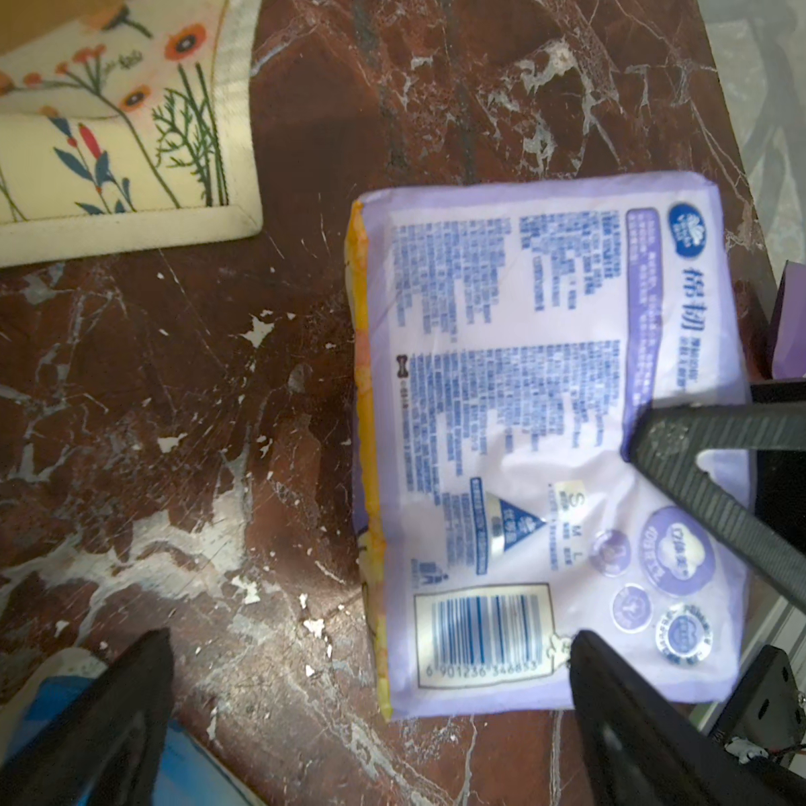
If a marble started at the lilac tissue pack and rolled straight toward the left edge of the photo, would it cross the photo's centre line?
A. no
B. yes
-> B
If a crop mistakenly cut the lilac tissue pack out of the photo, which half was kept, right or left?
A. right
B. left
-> B
